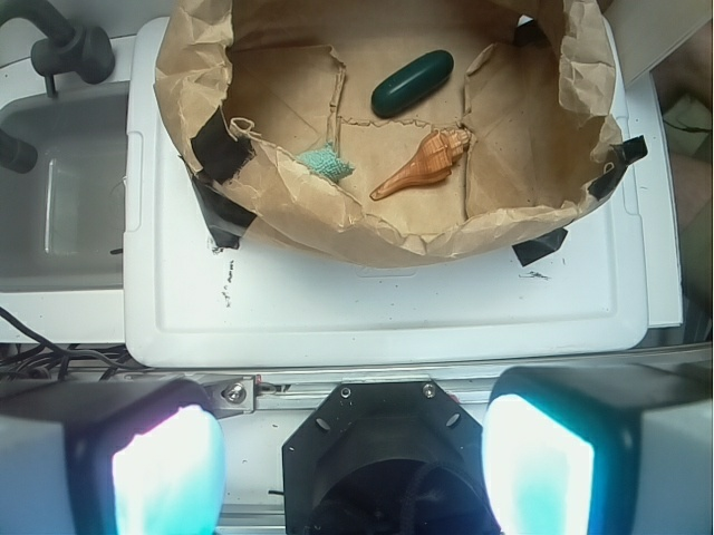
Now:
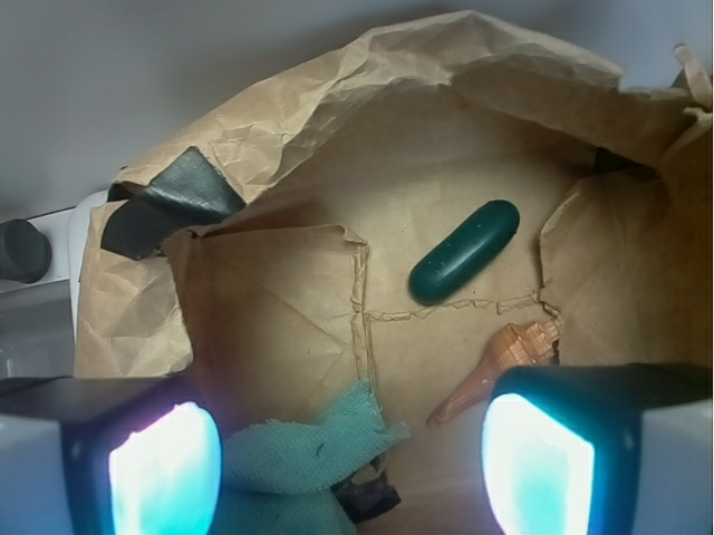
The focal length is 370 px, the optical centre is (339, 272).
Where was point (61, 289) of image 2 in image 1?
[121, 87]
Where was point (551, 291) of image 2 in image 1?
[470, 118]
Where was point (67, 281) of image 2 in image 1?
[127, 82]
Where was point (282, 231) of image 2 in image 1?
[289, 53]
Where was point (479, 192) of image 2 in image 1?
[430, 49]
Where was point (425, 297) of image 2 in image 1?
[381, 111]
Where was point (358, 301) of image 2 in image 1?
[334, 104]
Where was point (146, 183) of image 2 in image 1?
out of view
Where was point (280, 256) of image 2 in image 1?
[285, 71]
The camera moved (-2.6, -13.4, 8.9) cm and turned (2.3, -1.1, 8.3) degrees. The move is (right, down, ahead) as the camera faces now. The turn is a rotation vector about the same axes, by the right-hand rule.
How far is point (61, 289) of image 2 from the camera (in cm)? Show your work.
Match in image 1: (121, 87)
Lens distortion: too large to triangulate
Depth ~ 22.9 cm
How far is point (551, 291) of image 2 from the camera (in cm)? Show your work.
Match in image 1: (470, 118)
Lens distortion: small
With the camera's turn undone = (470, 118) rotated by (-2.3, 1.1, -8.3) degrees = (453, 117)
Parallax in y = 117 - 291 = -174 px
Pixels from centre = 117 - 272 = -155 px
Depth = (focal length * move down - pixels from centre * move ahead) / parallax = (370 * (-13.4) - (-155) * 8.9) / (-174) = (-4958 - (-1379.5)) / (-174) = -3578.5 / (-174) = 20.6 cm
